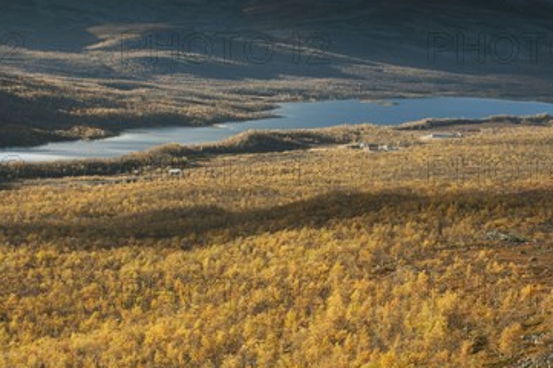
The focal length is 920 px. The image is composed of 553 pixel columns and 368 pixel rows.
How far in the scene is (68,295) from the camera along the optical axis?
4284cm

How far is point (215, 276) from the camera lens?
44587mm

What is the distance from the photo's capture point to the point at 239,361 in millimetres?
30067

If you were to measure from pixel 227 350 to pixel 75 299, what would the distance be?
12574mm

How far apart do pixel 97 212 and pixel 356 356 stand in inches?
1624

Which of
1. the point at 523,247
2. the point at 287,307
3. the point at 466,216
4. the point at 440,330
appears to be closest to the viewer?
the point at 440,330

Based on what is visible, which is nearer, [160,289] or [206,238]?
[160,289]

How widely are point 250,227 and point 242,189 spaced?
1791cm

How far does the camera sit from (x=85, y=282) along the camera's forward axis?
45.4 metres

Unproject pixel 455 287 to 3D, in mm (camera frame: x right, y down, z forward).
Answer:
(7090, 4093, 36404)

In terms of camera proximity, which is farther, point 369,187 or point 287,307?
point 369,187

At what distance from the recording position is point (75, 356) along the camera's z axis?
32.3m

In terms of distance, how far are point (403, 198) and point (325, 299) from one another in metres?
26.0

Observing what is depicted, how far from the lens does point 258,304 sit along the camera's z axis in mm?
37896

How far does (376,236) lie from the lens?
50437mm

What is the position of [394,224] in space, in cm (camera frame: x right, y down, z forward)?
(695, 240, 5434)

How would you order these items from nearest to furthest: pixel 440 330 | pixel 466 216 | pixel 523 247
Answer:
1. pixel 440 330
2. pixel 523 247
3. pixel 466 216

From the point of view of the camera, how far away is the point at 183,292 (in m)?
42.0

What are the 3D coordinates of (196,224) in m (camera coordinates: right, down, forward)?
(-5.17, 2.64, 59.70)

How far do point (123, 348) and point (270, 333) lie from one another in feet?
17.4

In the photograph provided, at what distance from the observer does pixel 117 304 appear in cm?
4100

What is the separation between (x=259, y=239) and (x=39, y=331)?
17877mm

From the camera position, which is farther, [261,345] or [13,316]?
[13,316]
